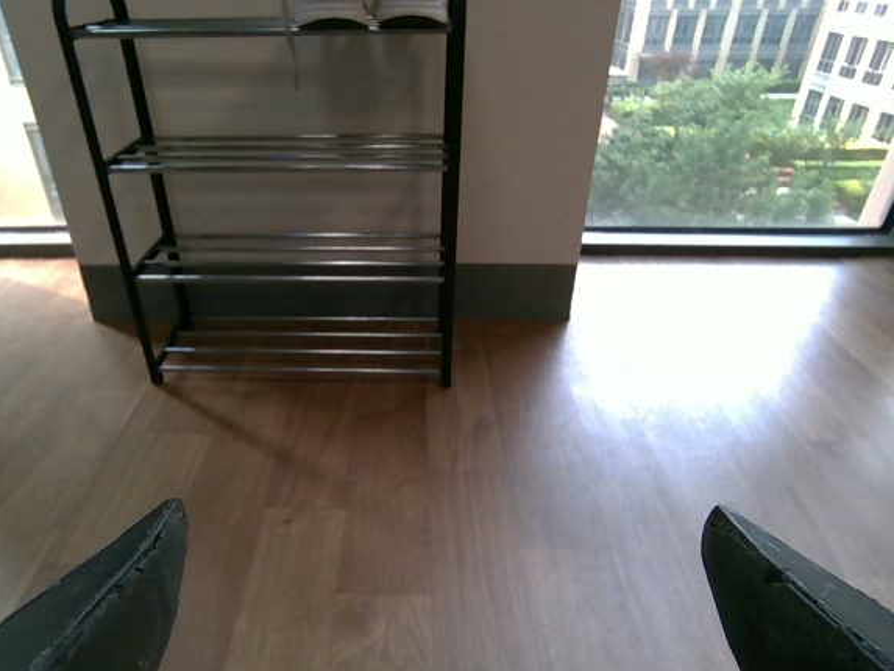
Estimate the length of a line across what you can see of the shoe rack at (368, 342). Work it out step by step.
True size ≈ 54.1 cm
Opposite edges: (100, 193), (457, 193)
Size in pixels = 457 − 100 = 357 px
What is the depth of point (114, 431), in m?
0.942
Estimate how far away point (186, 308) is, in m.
1.233
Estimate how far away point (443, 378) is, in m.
1.050
